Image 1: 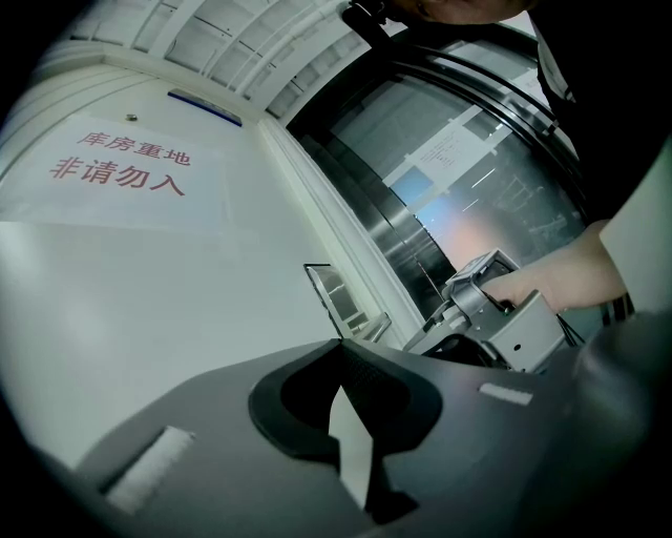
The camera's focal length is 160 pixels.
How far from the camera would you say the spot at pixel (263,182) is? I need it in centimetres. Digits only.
30.0
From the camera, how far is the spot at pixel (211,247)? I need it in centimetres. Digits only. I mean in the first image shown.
14.1
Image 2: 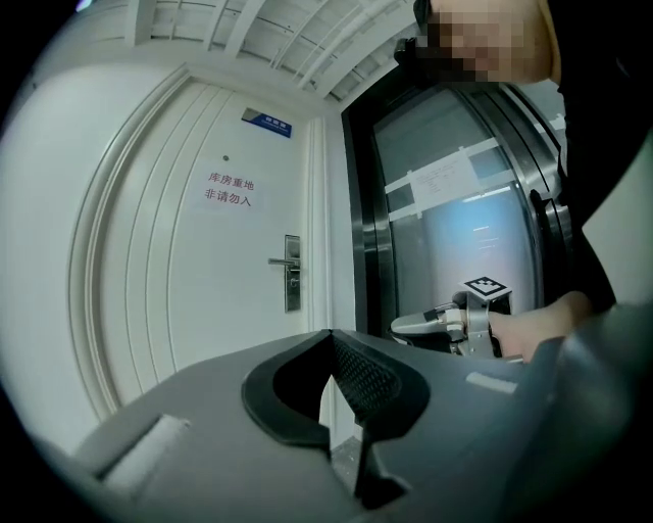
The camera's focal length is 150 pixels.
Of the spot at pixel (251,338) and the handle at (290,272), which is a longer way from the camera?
handle at (290,272)
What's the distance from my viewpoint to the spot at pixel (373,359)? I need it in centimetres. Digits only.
6.8
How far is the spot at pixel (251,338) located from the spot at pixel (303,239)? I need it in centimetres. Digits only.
46.6
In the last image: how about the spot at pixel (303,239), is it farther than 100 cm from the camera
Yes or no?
No.
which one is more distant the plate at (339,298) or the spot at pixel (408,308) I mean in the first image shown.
spot at pixel (408,308)
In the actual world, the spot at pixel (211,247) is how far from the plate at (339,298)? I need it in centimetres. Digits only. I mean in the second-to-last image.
18.8
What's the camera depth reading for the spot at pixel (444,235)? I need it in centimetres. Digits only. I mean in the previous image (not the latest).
56.7
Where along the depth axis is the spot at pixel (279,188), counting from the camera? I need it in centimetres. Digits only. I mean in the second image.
67.0
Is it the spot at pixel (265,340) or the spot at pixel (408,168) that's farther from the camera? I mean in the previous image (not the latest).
spot at pixel (408,168)
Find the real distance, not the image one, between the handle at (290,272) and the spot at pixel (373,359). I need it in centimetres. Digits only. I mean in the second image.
59.8
